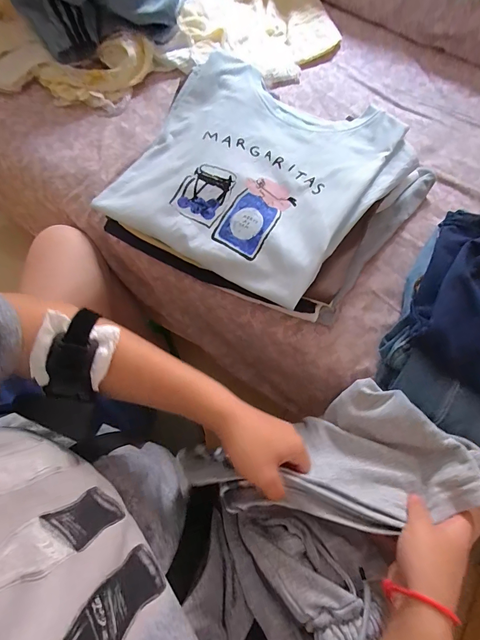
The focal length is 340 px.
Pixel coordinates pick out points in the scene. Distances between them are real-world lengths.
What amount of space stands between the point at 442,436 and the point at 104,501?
1.053 ft

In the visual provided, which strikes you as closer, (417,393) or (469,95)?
(417,393)

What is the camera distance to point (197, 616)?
300mm

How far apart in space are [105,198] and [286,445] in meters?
0.39

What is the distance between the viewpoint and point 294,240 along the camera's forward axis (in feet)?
1.39

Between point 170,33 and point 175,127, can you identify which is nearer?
point 175,127

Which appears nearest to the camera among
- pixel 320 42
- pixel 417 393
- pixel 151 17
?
pixel 417 393

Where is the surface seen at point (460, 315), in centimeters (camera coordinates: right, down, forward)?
(24.1, -0.5, 37.1)

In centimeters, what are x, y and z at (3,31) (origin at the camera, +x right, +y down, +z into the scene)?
(-41.4, -50.6, 59.4)

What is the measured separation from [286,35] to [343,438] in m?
0.76

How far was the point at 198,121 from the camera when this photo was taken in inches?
19.71

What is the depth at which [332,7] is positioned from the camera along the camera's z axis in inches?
27.81

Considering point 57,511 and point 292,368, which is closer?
point 57,511

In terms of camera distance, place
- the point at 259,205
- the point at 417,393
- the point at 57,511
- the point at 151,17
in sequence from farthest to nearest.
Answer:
1. the point at 151,17
2. the point at 259,205
3. the point at 417,393
4. the point at 57,511

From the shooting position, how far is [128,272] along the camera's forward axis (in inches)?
23.80

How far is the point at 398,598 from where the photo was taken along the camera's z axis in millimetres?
275

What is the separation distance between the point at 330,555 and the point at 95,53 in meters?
0.83

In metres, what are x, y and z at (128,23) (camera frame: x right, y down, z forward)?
(-0.192, -0.510, 0.583)

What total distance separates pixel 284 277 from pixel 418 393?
203mm

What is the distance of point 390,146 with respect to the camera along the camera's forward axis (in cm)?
46.6

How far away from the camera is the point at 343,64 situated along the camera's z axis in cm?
65.7

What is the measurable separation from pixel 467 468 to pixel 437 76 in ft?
2.31

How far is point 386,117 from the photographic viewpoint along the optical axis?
48.5cm
